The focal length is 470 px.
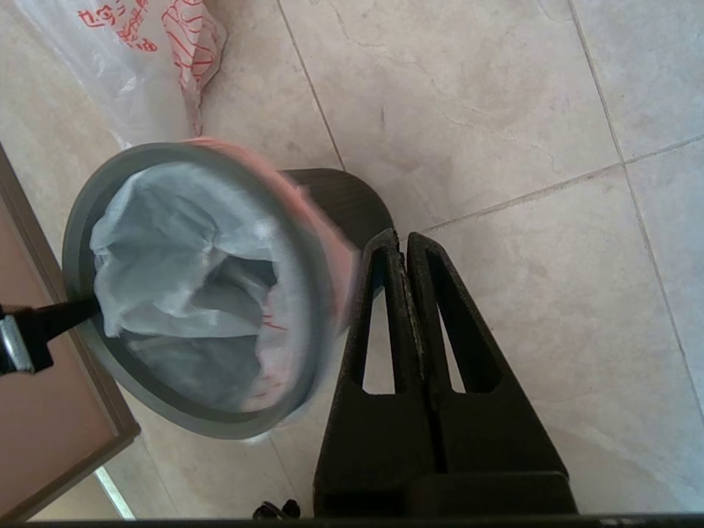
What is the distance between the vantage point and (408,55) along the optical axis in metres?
0.54

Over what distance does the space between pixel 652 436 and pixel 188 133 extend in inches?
27.98

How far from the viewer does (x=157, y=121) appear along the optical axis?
61.7cm

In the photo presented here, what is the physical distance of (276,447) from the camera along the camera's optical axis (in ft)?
2.59

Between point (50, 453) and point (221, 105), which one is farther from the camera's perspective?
point (50, 453)

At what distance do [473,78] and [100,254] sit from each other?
423 mm

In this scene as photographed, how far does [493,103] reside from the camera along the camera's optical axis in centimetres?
52.2

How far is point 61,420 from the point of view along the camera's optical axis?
83.2 centimetres

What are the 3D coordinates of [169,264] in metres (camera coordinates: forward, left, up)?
(0.456, 0.174, 0.000)

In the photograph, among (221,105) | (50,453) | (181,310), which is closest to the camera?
(181,310)

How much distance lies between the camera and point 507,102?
0.52 m

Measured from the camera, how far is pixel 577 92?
0.49m

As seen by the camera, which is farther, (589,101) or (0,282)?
(0,282)

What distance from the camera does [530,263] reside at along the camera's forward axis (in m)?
0.55

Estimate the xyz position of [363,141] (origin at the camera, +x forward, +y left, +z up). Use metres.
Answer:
(0.594, -0.015, 0.153)

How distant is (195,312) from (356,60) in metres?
0.35

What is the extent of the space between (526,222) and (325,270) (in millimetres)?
289

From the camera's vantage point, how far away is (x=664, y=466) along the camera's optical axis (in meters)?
0.55

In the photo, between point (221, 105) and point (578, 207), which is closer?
point (578, 207)

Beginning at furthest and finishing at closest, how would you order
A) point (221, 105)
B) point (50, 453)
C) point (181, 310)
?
point (50, 453), point (221, 105), point (181, 310)

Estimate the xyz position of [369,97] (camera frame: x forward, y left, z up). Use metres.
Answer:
(0.575, -0.022, 0.203)

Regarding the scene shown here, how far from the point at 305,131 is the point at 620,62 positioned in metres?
0.37

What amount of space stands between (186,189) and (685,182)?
1.584ft
